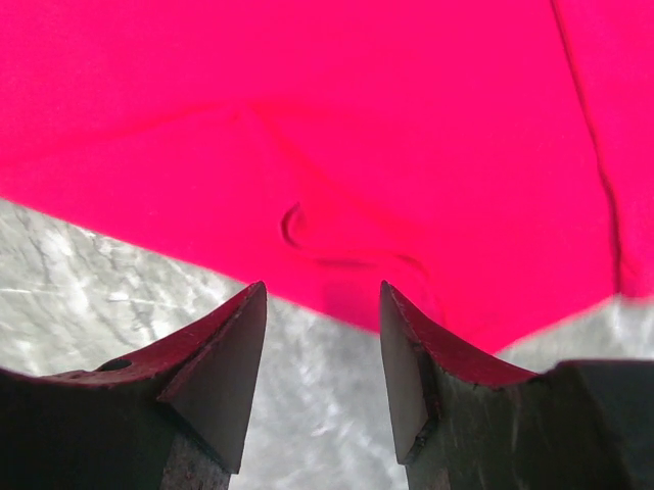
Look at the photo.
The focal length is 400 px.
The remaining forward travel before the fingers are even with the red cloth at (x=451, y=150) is 8.8 centimetres.
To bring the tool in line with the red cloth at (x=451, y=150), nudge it right.
